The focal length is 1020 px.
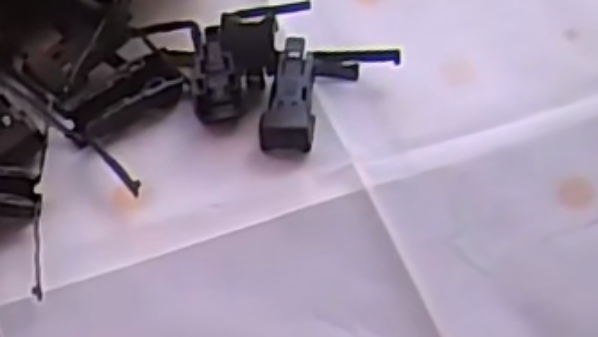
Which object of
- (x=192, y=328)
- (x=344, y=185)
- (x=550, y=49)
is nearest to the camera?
(x=192, y=328)

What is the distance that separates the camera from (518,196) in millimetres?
402

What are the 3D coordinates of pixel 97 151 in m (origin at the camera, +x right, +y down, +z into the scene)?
(-0.079, -0.007, 0.399)

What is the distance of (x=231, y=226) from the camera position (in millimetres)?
386

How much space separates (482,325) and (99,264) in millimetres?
140

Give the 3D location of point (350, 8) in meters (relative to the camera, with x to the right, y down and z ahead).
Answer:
(0.023, -0.073, 0.460)

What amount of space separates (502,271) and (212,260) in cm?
10.8

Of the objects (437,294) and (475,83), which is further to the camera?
(475,83)

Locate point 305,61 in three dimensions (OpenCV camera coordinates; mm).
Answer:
(3, -44, 417)

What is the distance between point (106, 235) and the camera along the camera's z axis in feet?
1.248

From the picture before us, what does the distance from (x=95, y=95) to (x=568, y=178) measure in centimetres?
19.2

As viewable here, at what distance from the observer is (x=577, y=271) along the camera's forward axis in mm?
380

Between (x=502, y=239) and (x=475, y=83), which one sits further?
(x=475, y=83)

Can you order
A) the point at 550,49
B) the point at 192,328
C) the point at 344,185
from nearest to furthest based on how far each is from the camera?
the point at 192,328, the point at 344,185, the point at 550,49

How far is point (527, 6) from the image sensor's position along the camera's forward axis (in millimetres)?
464

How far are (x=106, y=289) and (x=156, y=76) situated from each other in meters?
0.095

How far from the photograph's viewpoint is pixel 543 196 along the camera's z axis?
40.1 cm

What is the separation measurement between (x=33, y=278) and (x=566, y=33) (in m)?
0.253

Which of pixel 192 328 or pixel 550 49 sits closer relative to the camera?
pixel 192 328

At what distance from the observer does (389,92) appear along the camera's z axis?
42.8cm

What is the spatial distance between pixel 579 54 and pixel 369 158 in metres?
0.113

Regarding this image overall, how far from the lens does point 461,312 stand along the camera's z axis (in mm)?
366

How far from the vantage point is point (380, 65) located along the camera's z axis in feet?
1.419
